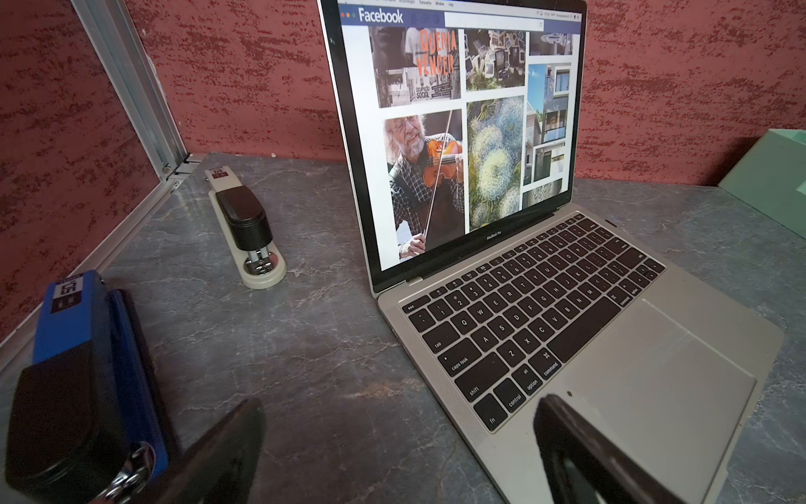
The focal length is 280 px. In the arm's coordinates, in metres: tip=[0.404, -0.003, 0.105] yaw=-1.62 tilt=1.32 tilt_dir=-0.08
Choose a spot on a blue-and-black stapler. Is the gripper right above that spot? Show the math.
Blue-and-black stapler: at (83, 375)
Going straight down, the gripper lands at: (383, 483)
Gap right in the image ≈ -0.145 m
Gap up in the image ≈ 0.025 m
Image right, in the arm's axes = (cos(yaw), sin(yaw)) = (cos(-1.62), sin(-1.62)) = (-0.049, -0.999)
Image up, in the arm's axes = (-sin(yaw), cos(yaw)) = (0.999, -0.049)
Move = gap right × image right + gap up × image up = -0.145 × (-0.049, -0.999) + 0.025 × (0.999, -0.049) = (0.032, 0.144) m
Target = tip + move = (0.404, -0.003) + (0.032, 0.144) = (0.436, 0.141) m
Length of the move = √(0.032² + 0.144²) = 0.148 m
Lined up (within 0.02 m)? 0.148 ≥ 0.02, so no
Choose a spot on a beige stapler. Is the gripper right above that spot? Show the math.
Beige stapler: at (247, 229)
Going straight down, the gripper lands at: (383, 483)
Gap right in the image ≈ -0.111 m
Gap up in the image ≈ 0.131 m
Image right, in the arm's axes = (cos(yaw), sin(yaw)) = (cos(-1.62), sin(-1.62)) = (-0.049, -0.999)
Image up, in the arm's axes = (-sin(yaw), cos(yaw)) = (0.999, -0.049)
Move = gap right × image right + gap up × image up = -0.111 × (-0.049, -0.999) + 0.131 × (0.999, -0.049) = (0.136, 0.104) m
Target = tip + move = (0.404, -0.003) + (0.136, 0.104) = (0.540, 0.101) m
Length of the move = √(0.136² + 0.104²) = 0.171 m
Lined up (within 0.02 m)? 0.171 ≥ 0.02, so no
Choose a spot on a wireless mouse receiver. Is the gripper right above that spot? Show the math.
Wireless mouse receiver: at (611, 223)
Going straight down, the gripper lands at: (383, 483)
Gap right in the image ≈ 0.274 m
Gap up in the image ≈ 0.246 m
Image right, in the arm's axes = (cos(yaw), sin(yaw)) = (cos(-1.62), sin(-1.62)) = (-0.049, -0.999)
Image up, in the arm's axes = (-sin(yaw), cos(yaw)) = (0.999, -0.049)
Move = gap right × image right + gap up × image up = 0.274 × (-0.049, -0.999) + 0.246 × (0.999, -0.049) = (0.232, -0.286) m
Target = tip + move = (0.404, -0.003) + (0.232, -0.286) = (0.636, -0.289) m
Length of the move = √(0.232² + (-0.286)²) = 0.368 m
Lined up (within 0.02 m)? 0.368 ≥ 0.02, so no
